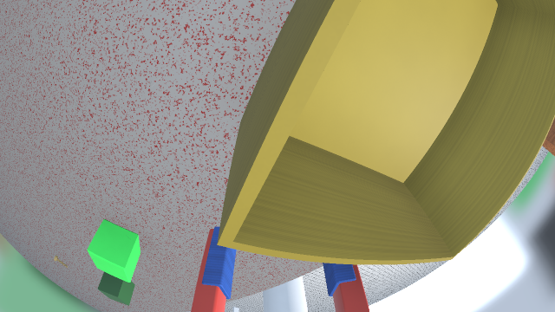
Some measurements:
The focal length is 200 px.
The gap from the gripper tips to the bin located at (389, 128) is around 4 inches.
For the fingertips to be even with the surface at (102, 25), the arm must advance 1 inch.
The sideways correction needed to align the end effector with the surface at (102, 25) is 4 inches left.
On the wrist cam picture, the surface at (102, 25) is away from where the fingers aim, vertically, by 5 inches up.
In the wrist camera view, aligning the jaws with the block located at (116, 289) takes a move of 10 inches left and 7 inches down.
